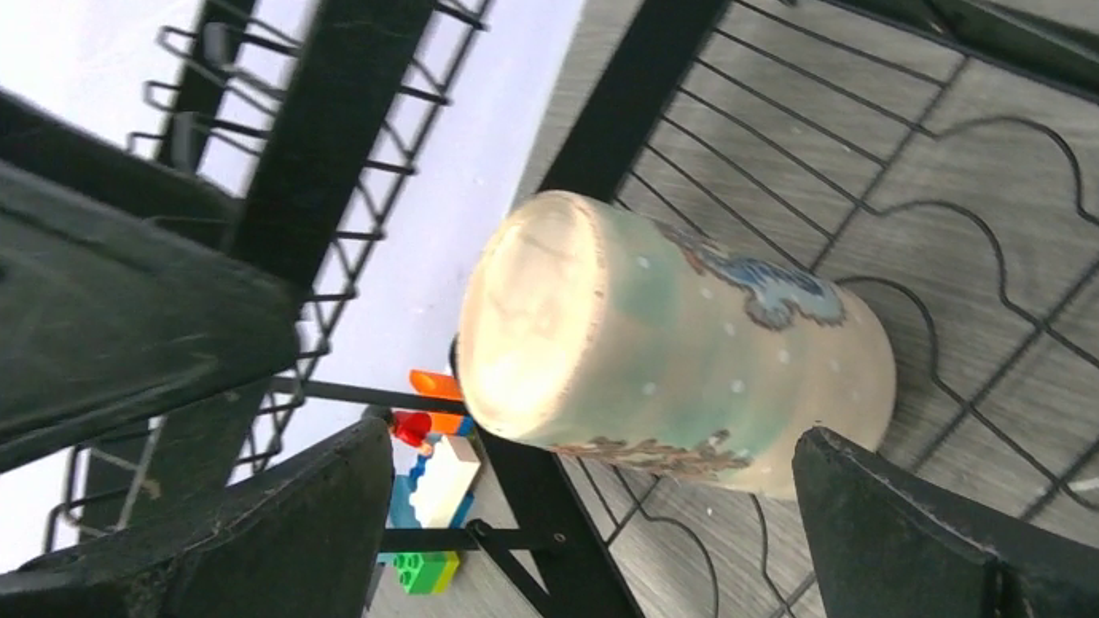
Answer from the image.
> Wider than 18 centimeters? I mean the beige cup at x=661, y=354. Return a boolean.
False
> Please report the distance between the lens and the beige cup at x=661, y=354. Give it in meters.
~0.192 meters.
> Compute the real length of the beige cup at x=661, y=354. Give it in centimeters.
~15.7 centimeters.
